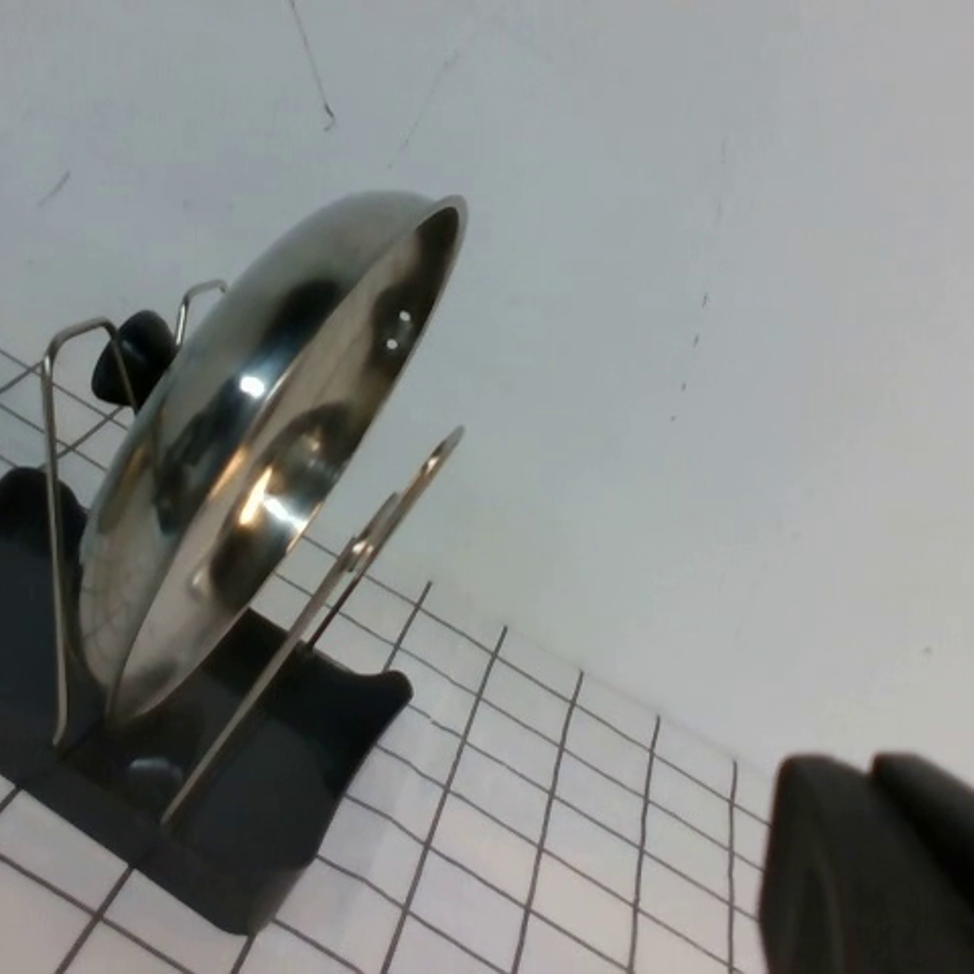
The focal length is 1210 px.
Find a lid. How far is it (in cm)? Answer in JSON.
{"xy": [258, 416], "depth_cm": 34.1}
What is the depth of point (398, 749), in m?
0.555
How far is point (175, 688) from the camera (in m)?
0.519
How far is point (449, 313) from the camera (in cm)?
62.4
